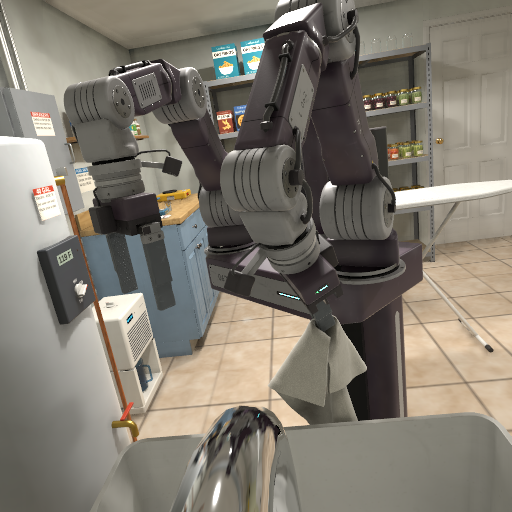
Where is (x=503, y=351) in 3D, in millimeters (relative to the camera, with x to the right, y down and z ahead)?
(1341, 517, 2134)

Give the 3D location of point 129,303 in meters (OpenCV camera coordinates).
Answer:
(-0.669, 0.251, 2.083)

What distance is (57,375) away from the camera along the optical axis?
1.16 metres

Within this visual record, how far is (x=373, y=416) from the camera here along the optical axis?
40.16 inches

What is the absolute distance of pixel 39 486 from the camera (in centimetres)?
116.0

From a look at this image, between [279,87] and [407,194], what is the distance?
6.350 ft

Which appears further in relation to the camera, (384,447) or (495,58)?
(495,58)

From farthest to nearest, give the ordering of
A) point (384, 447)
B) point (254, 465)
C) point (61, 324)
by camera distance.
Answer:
1. point (61, 324)
2. point (384, 447)
3. point (254, 465)

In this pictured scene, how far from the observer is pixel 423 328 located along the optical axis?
2485 mm

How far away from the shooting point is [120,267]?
2.014ft

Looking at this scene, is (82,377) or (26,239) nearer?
(26,239)

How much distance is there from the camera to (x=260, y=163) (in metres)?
0.37

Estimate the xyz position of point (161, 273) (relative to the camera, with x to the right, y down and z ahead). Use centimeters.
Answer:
(-12.5, 2.3, 52.2)

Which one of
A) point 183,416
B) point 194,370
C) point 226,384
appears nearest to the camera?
point 183,416

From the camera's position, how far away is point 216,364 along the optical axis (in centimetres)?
243.7

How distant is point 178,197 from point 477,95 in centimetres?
284.1

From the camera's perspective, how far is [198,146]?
31.11 inches

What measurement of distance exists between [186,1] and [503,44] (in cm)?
275.3

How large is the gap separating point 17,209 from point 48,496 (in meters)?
0.85

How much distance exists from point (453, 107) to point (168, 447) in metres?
3.94

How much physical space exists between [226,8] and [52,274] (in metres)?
2.64

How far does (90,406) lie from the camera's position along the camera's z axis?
4.131 ft

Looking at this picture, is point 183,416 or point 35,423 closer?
point 35,423
